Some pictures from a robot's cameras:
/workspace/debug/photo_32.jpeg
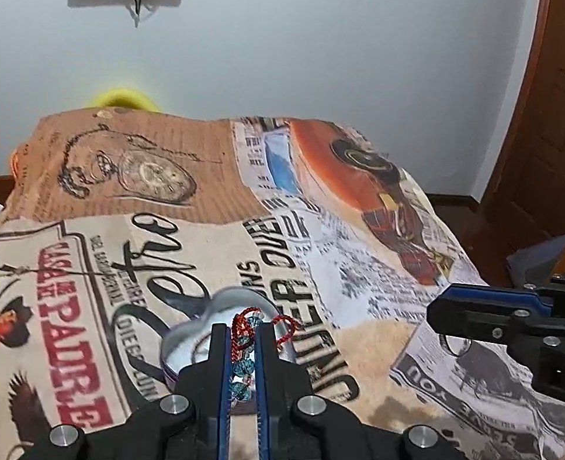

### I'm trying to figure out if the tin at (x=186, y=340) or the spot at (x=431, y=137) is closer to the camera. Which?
tin at (x=186, y=340)

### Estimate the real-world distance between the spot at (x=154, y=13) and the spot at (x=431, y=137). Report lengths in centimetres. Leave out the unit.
149.1

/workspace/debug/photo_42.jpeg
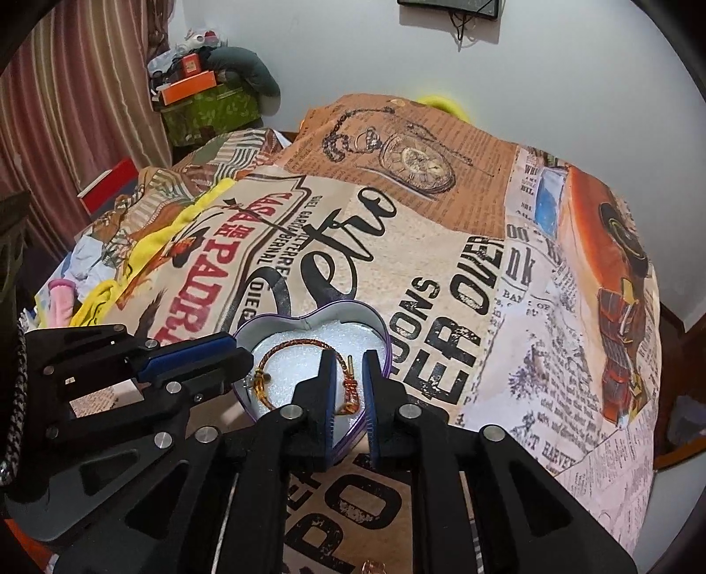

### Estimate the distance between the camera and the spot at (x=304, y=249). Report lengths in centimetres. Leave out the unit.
23.9

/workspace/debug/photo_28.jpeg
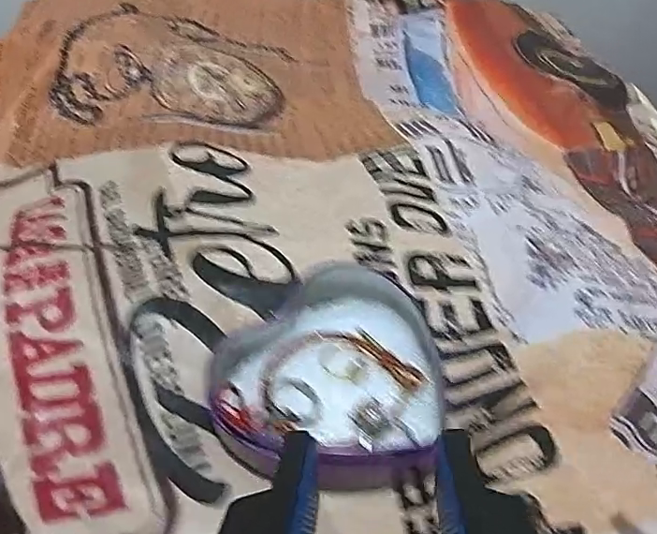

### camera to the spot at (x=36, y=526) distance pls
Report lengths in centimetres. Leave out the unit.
18.9

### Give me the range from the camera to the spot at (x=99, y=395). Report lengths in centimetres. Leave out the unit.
24.3

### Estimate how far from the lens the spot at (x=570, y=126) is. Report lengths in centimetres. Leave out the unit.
58.9

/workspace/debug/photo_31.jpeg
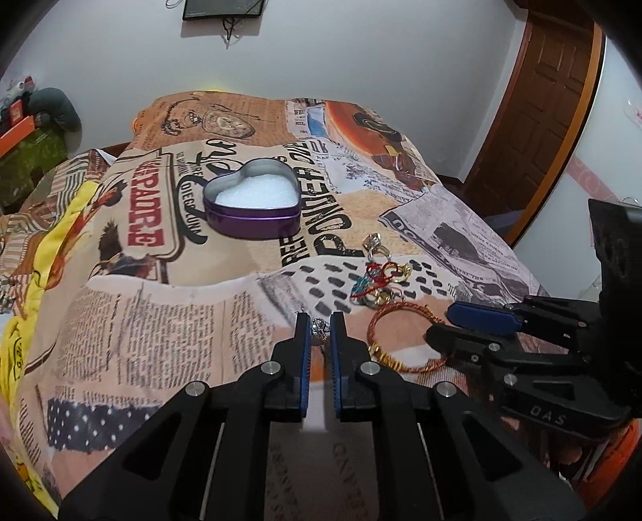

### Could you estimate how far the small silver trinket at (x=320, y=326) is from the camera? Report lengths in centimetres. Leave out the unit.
14.5

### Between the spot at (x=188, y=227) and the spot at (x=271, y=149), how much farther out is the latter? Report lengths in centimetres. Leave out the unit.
14.5

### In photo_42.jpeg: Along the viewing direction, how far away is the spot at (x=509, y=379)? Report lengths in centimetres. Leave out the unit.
16.2

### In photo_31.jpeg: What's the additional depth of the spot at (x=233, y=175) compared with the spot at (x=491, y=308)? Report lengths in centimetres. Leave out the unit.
10.2

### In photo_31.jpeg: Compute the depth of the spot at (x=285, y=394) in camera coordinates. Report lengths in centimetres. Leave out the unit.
7.0

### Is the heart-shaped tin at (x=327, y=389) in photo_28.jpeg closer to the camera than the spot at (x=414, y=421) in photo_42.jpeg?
no

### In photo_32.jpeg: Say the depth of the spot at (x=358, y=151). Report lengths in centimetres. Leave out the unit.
76.9

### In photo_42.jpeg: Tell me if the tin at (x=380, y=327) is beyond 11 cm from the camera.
yes

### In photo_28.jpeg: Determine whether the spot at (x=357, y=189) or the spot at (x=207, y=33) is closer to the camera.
spot at (x=357, y=189)

